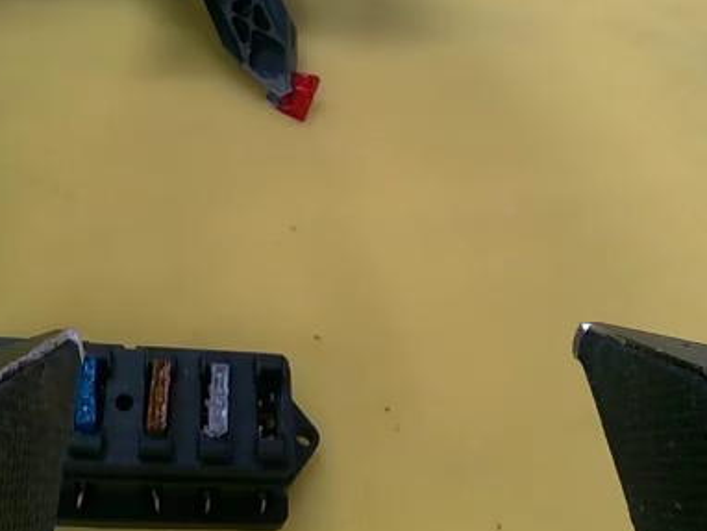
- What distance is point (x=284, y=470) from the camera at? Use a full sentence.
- Along the camera's viewing axis, point (x=284, y=470) is 7.3 in out.
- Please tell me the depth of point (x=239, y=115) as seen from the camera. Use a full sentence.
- From where the picture was taken, point (x=239, y=115) is about 10.7 in away.
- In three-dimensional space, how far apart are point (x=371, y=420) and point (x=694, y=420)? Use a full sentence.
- In the real scene, point (x=371, y=420) and point (x=694, y=420) are separated by 5.5 in, point to point.
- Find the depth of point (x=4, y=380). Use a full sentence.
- The camera sees point (x=4, y=380) at a depth of 2.8 in.
